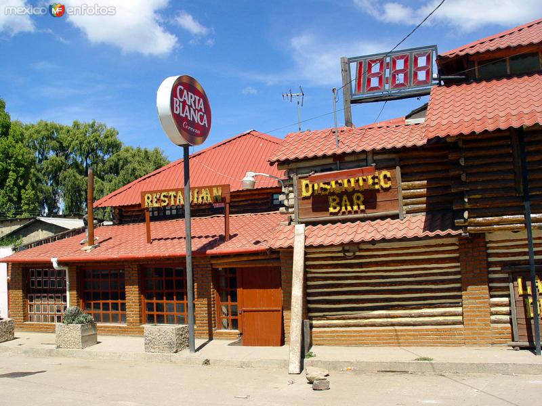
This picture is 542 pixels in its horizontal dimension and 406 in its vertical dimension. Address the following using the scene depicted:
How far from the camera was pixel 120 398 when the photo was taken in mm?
8891

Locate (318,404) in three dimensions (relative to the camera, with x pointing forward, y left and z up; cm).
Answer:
(818, -75, -315)

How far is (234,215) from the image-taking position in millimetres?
17828

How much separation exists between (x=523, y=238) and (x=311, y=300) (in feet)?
16.1

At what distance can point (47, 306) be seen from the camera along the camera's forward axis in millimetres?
17297

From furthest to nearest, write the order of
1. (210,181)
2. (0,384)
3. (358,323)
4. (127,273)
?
(210,181) > (127,273) > (358,323) > (0,384)

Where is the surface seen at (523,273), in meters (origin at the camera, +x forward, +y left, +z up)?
(10.91, -5.26, -1.46)

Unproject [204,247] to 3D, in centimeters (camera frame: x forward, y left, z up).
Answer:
(1442, 182, -124)

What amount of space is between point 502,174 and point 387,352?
4.38m

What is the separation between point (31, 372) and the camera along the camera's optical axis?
11.4 m

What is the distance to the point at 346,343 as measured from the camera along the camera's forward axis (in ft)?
40.3

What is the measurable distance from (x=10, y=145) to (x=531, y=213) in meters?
36.1

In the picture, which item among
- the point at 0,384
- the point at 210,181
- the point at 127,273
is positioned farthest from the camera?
the point at 210,181

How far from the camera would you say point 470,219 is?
1041 centimetres

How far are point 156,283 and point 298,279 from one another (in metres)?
5.74

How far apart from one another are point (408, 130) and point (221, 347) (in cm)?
706

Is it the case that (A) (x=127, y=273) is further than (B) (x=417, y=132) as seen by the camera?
Yes

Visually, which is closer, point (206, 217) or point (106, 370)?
point (106, 370)

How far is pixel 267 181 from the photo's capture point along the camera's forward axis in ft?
57.2

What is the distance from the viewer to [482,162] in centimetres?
1044

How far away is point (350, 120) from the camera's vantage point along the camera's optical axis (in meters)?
16.8

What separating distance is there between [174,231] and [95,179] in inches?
1027

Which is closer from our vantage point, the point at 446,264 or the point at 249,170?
the point at 446,264
